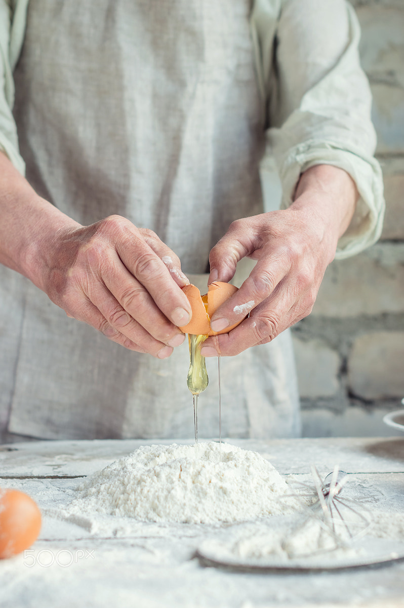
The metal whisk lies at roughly 557 millimeters from the camera.
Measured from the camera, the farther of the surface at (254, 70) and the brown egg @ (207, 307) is the surface at (254, 70).
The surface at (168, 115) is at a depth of 806 millimeters.
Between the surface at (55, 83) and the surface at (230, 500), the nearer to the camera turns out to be the surface at (230, 500).
